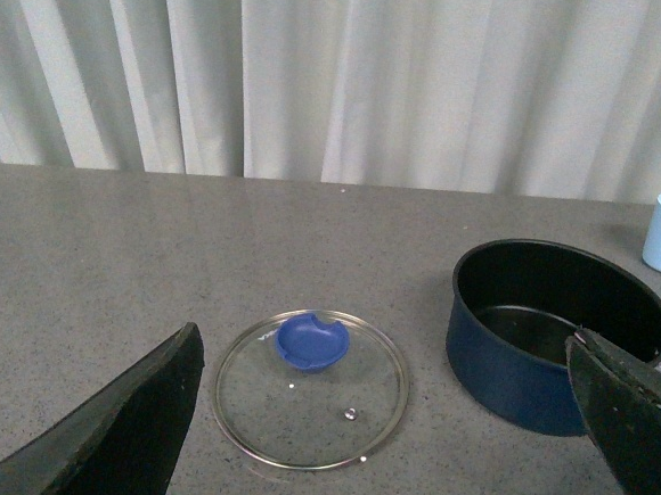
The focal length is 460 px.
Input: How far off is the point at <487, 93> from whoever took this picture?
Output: About 64.6 centimetres
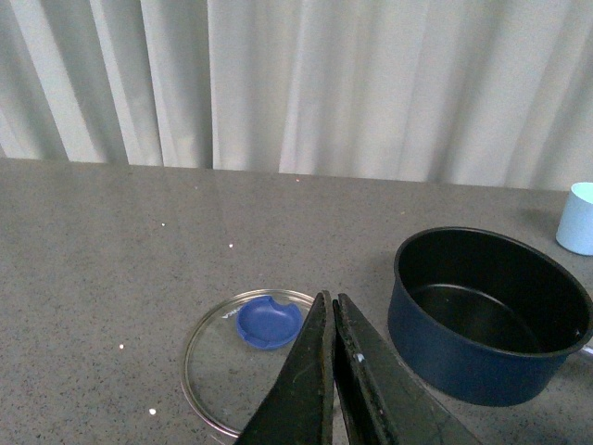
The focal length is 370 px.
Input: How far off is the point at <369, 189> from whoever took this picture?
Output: About 66.8 centimetres
